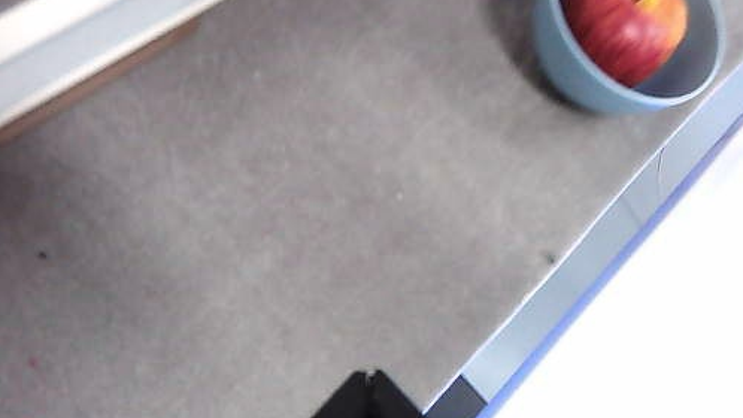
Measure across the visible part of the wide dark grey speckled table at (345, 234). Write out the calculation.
Physical span ~ 23.2 cm
Opposite edges: (202, 27), (446, 381)
Apparent span = sqrt((446 - 202)**2 + (381 - 27)**2) = 430 px
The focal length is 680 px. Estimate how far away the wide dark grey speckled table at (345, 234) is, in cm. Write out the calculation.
Distance from the camera = focal length * physical span / apparent span = 680 * 23.2 / 430 = 36.7 cm
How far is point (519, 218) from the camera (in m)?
0.40
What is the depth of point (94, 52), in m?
0.30
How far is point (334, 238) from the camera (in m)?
0.36
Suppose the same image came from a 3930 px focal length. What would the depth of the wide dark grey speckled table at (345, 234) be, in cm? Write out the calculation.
Distance from the camera = focal length * physical span / apparent span = 3930 * 23.2 / 430 = 212.0 cm
